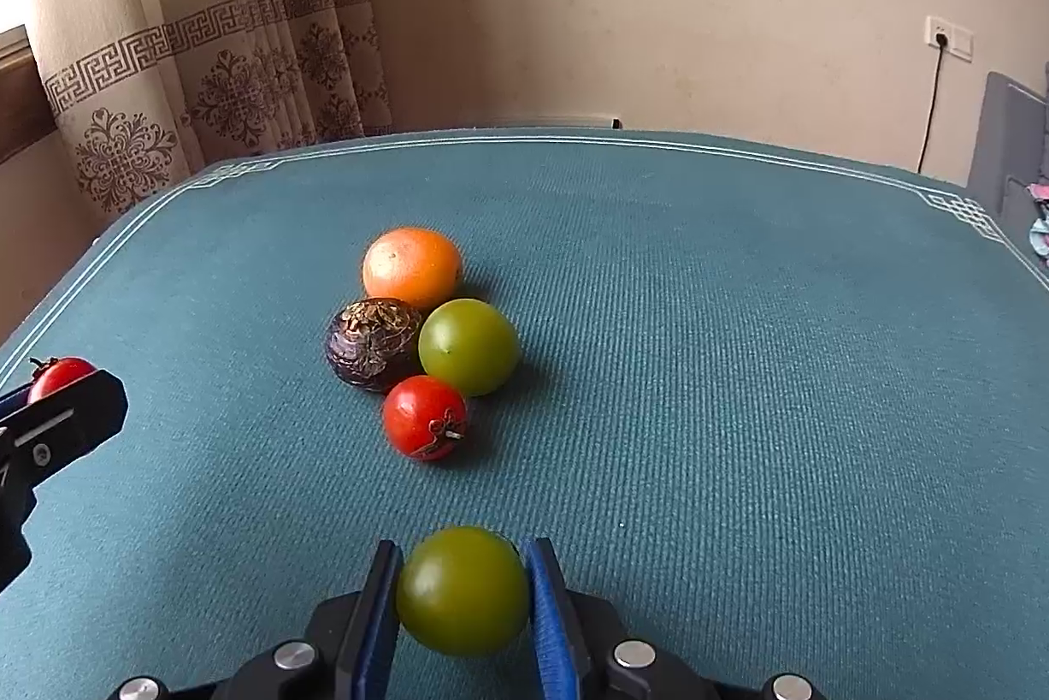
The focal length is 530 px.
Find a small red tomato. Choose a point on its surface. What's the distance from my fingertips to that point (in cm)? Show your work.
Where the fingertips would meet: pixel (469, 566), depth ~ 12.9 cm
Small red tomato: pixel (424, 414), depth ~ 16.1 cm
Forward = object depth - fingertip depth = 16.1 - 12.9 = 3.2 cm
Right of the fingertips ~ -1.4 cm
Down from the fingertips ~ -3.9 cm
Straight-line distance = sqrt(forward**2 + right**2 + down**2) = sqrt(3.2**2 + (-1.4)**2 + (-3.9)**2) = 5.2 cm
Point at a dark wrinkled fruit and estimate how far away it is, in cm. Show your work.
Location: (372, 336)
Edge pixels: (373, 298), (373, 391)
Size in the image = 391 - 298 = 93 px
Physical size ~ 3.6 cm
Distance from the camera = focal length * physical size / size in the image = 530 * 3.6 / 93 = 20.5 cm
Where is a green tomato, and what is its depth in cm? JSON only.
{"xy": [462, 584], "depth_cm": 10.2}
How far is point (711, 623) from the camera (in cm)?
12.4
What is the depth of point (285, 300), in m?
0.243
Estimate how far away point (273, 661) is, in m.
0.073
